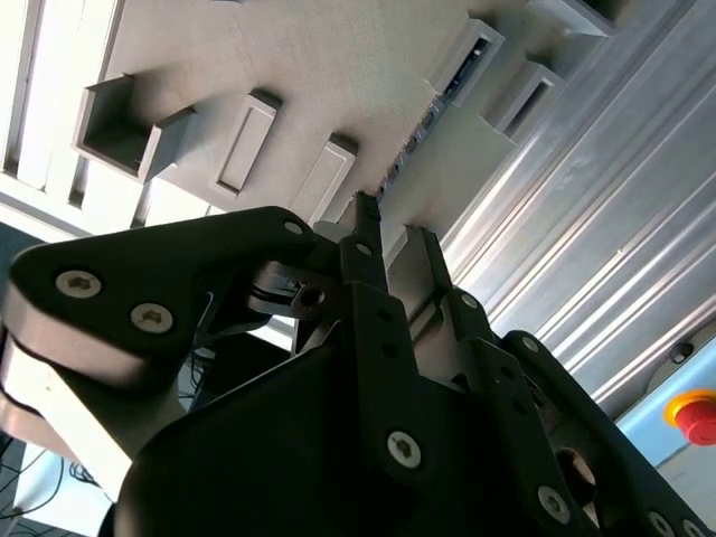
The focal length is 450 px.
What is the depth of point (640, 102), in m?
0.23
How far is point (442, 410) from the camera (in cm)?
8.5
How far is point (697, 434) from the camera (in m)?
0.28
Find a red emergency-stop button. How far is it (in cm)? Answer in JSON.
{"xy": [689, 411], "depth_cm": 28.8}
